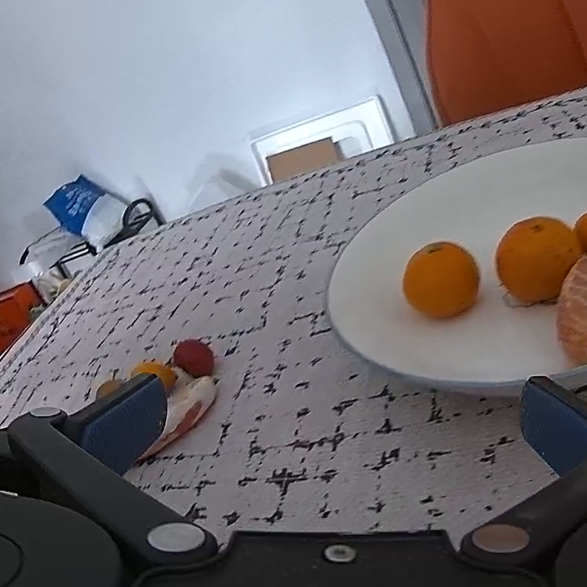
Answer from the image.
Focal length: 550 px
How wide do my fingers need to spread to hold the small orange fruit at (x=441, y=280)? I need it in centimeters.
It measures about 3.7 centimeters.
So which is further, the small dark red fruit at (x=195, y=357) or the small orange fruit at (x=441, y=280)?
The small dark red fruit, by depth.
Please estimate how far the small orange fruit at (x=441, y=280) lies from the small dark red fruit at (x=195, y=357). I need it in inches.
Looks like 5.9 inches.
